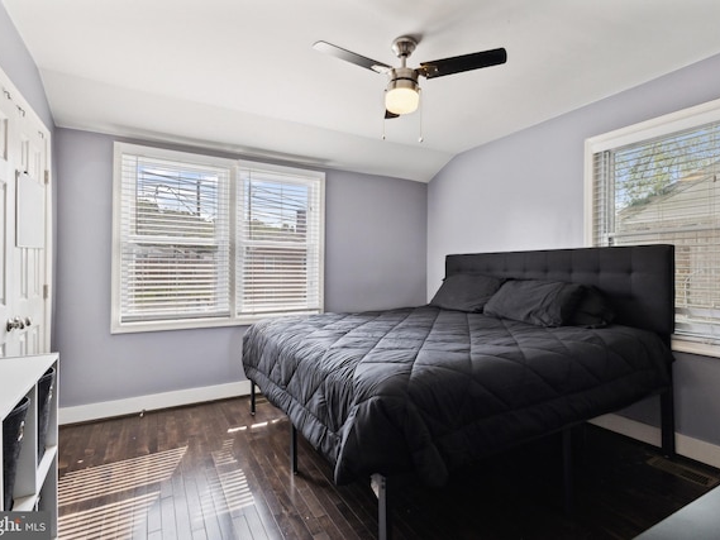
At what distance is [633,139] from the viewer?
265 cm

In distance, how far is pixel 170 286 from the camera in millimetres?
3339

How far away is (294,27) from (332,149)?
173 centimetres

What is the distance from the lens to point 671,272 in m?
2.41

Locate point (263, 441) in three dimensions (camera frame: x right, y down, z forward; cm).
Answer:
(-67, 120, 264)

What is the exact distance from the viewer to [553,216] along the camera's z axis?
10.6 ft

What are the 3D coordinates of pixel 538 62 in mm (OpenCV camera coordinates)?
(1131, -1313, 2359)

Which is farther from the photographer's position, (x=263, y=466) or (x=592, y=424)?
(x=592, y=424)

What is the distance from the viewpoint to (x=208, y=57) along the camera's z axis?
92.9 inches

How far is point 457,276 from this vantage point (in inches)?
150

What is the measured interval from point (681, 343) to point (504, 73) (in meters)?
2.13

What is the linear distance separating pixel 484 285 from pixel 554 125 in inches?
59.1

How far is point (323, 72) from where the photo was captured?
2.53 meters

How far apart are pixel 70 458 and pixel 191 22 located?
2726 mm

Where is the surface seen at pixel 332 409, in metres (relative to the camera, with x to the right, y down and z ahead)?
(-0.12, 0.59, 1.60)

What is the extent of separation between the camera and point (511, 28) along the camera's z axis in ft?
6.68

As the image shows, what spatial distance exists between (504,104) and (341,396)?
2.61 metres

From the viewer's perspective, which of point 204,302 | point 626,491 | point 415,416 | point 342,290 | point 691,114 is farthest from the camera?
point 342,290

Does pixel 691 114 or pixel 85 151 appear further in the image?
pixel 85 151

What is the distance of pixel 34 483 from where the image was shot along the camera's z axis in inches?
46.5

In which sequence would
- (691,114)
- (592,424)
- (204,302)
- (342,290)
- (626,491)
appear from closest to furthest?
(626,491), (691,114), (592,424), (204,302), (342,290)

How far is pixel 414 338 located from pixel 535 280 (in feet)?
5.10
